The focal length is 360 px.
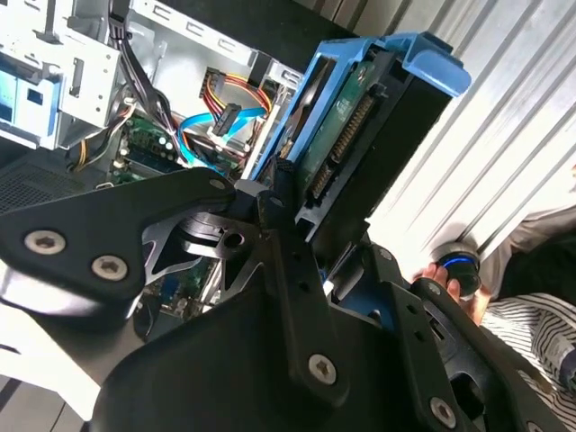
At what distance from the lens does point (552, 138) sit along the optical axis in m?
0.43

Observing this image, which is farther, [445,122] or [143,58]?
[445,122]

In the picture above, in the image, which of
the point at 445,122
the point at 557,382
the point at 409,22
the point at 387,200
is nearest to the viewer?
the point at 409,22

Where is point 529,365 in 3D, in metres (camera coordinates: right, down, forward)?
(0.577, 0.359, 0.836)

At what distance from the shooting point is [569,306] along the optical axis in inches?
27.04

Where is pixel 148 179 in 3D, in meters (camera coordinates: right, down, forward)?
(-0.037, -0.010, 0.097)

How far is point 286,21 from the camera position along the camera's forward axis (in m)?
0.22

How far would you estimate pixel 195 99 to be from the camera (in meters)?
0.42

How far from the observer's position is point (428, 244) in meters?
0.52

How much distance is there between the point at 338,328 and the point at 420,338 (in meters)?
0.02

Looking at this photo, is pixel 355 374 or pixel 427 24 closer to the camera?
pixel 355 374

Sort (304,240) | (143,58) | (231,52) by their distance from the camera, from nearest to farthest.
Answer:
1. (304,240)
2. (231,52)
3. (143,58)

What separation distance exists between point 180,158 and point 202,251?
332 millimetres

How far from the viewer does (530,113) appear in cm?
42.0

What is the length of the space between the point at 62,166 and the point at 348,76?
0.42 meters

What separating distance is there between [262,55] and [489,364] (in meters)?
0.22

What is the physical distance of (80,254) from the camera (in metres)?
0.07

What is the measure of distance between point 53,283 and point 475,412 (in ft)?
0.33

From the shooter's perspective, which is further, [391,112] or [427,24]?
[427,24]

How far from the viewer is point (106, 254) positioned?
2.76 inches

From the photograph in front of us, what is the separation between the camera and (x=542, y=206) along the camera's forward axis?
0.72 metres

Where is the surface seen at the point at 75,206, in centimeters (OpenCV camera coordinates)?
(-4.6, -0.2, 7.7)

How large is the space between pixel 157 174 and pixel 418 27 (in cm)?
33.3
